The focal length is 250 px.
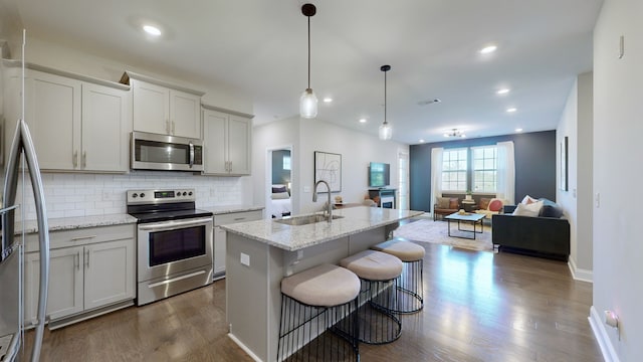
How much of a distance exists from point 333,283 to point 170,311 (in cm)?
191

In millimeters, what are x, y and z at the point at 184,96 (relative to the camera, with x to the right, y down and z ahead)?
(-1731, -1071, 3156)

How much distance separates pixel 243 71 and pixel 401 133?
5219 millimetres

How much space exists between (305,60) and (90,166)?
2.54m

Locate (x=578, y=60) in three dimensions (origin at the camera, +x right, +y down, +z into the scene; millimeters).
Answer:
(3011, -1408, 2934)

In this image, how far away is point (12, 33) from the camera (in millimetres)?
943

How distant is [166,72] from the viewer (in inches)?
126

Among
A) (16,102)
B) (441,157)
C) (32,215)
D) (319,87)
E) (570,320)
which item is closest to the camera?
(16,102)

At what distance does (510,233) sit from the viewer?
4367 millimetres

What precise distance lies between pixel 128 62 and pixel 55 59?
23.7 inches

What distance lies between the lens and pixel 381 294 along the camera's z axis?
9.34 ft

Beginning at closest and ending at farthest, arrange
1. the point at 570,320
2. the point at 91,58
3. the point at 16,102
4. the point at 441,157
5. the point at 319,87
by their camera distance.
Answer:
1. the point at 16,102
2. the point at 570,320
3. the point at 91,58
4. the point at 319,87
5. the point at 441,157

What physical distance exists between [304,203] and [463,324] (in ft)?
11.5

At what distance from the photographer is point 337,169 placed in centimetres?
600

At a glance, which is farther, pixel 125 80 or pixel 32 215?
pixel 125 80

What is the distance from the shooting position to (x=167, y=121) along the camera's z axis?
3.03m

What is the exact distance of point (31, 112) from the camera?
88.6 inches

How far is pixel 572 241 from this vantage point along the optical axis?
3.72m

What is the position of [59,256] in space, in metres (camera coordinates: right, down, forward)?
(-2.25, 0.65, 2.15)

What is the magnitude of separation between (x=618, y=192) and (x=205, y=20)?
11.0 feet

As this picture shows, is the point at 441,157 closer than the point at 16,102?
No

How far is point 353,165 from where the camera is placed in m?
6.63

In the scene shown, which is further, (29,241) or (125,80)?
(125,80)
